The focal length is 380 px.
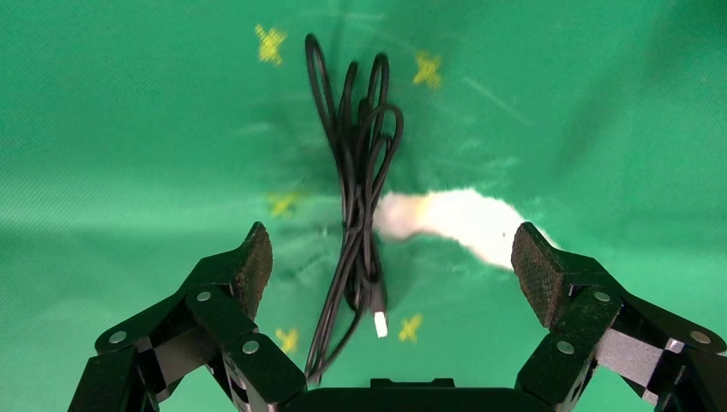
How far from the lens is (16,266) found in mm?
181

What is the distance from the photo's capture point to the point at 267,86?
166 mm

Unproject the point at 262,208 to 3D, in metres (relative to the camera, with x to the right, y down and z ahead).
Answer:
(-0.049, -0.001, 0.178)

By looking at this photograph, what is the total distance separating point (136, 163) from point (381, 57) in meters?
0.12

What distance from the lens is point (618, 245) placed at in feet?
0.61

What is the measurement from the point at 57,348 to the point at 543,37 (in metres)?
0.28

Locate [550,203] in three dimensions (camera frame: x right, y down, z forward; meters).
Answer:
(0.089, -0.003, 0.180)

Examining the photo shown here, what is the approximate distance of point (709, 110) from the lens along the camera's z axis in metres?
0.17

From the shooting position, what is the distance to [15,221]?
0.18 m

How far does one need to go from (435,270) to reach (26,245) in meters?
0.20

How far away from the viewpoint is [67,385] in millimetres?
198

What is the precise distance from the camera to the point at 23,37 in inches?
6.28

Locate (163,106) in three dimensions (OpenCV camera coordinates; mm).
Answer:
(-91, -47, 167)

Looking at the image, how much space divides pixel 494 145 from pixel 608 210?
67 mm

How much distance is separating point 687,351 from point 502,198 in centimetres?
10.3

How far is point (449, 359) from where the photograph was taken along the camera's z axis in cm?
20.0

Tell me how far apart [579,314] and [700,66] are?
0.15 meters

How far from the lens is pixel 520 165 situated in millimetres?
175
